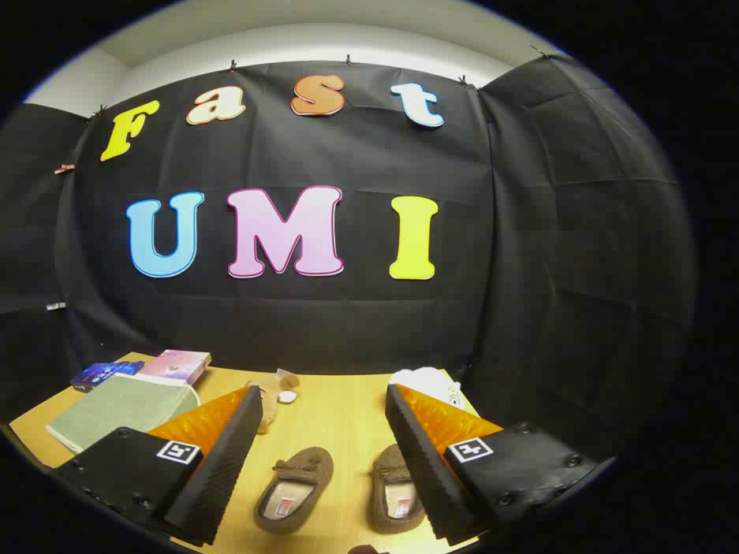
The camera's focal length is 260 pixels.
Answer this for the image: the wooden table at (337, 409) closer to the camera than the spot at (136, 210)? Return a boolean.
True
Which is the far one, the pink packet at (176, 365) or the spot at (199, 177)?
The spot at (199, 177).
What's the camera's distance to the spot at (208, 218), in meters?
About 0.701 meters.
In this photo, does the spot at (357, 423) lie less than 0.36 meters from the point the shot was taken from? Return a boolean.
False
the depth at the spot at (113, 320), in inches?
About 25.5 inches.
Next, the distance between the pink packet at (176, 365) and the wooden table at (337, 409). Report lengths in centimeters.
About 44.7 centimeters.
